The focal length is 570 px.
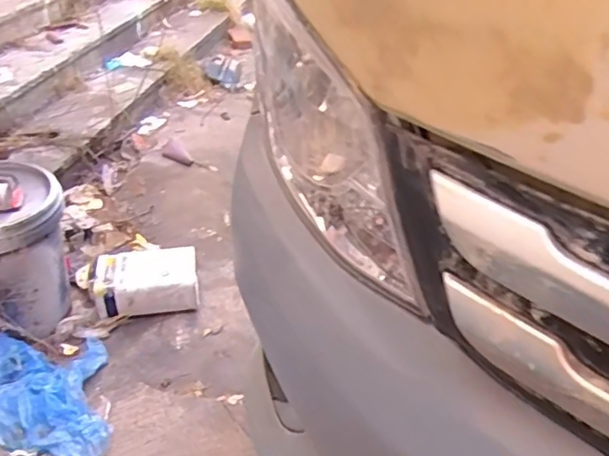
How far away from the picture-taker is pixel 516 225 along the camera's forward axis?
0.322 meters

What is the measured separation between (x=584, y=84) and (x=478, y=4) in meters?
0.066

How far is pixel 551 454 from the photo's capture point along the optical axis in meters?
0.368

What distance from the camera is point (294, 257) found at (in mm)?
545

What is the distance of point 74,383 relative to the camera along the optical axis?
4.176ft

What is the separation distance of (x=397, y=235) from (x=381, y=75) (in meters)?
0.121

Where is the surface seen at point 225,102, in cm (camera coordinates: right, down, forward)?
(-39.9, -63.3, 287.5)

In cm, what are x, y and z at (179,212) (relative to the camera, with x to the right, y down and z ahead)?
(-43.1, -5.4, 196.5)

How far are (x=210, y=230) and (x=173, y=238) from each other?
124 millimetres

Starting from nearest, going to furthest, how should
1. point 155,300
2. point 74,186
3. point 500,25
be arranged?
point 500,25 < point 155,300 < point 74,186

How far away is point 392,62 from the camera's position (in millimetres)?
348

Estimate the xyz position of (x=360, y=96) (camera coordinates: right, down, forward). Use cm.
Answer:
(3.7, -8.9, 38.9)

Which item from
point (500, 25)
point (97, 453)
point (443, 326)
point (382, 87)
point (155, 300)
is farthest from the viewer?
point (155, 300)

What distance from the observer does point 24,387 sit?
125.5cm

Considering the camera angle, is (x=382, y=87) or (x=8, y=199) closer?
(x=382, y=87)

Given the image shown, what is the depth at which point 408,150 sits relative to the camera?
1.218 ft

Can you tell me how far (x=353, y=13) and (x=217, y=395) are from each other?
1.130 m

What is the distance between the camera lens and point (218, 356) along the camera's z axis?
4.722ft

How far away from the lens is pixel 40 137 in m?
2.232

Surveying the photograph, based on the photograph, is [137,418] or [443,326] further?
[137,418]

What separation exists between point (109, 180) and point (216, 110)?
2.674ft

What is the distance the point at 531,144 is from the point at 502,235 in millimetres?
55
